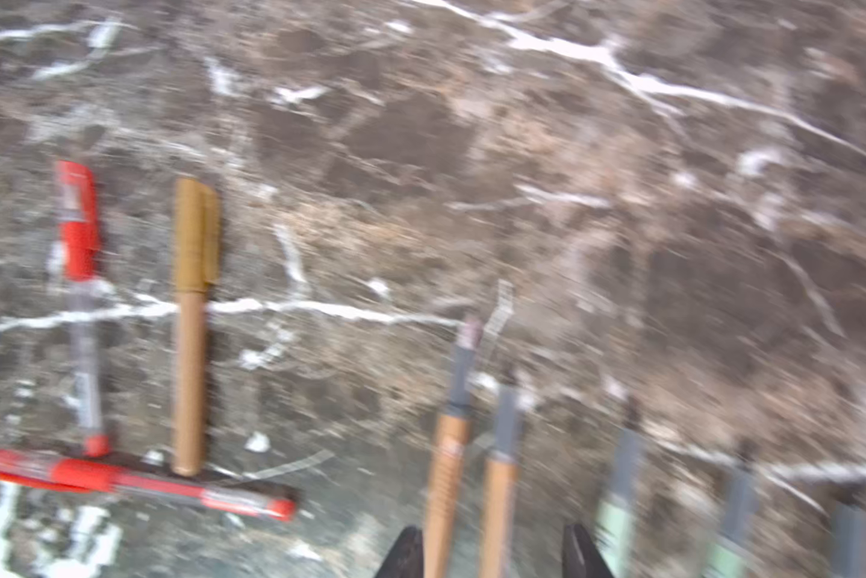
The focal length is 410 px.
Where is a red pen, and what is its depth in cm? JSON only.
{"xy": [74, 179], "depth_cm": 22.1}
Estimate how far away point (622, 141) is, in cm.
21.7
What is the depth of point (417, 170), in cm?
21.9
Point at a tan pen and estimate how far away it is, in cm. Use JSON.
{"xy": [199, 216], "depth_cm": 21.0}
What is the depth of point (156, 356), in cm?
20.6
